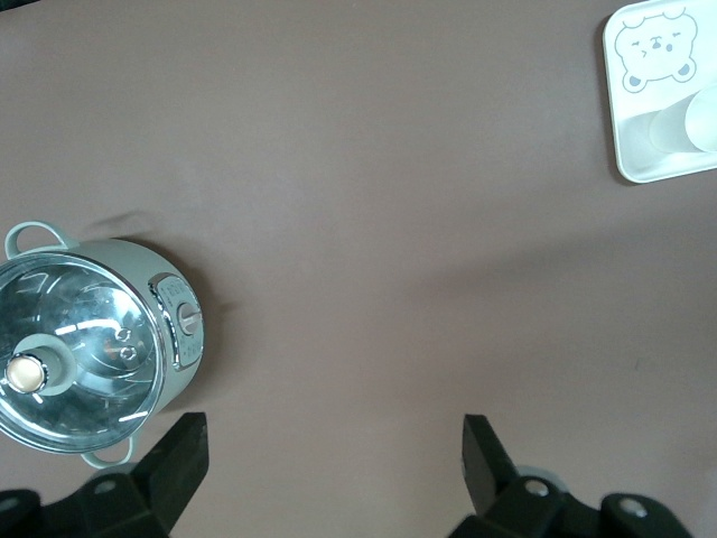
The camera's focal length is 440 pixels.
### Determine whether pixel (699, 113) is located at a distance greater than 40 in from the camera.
no

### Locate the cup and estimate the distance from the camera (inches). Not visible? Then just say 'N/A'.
(670, 132), 21.0 in

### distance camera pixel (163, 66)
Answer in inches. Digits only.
22.5

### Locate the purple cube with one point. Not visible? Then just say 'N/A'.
N/A

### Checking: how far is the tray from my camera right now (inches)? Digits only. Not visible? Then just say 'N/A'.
22.2

